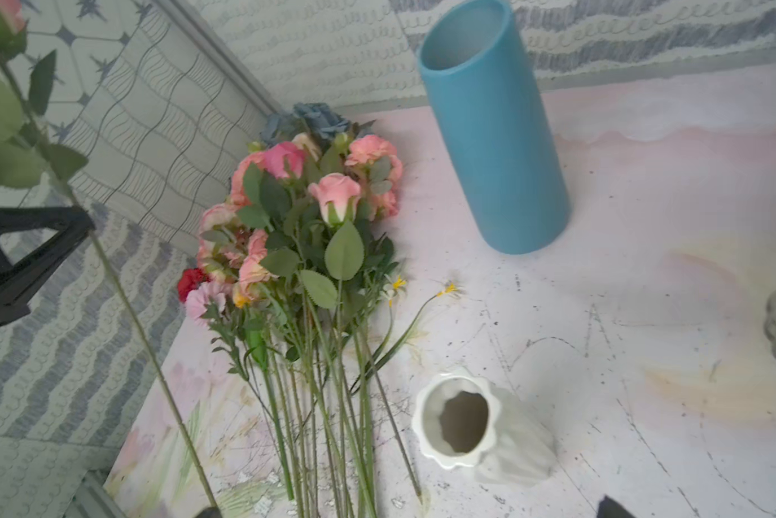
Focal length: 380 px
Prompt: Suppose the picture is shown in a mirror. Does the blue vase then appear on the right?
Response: no

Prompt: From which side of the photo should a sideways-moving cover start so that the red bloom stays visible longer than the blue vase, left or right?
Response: right

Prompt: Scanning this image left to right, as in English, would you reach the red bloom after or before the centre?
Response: before

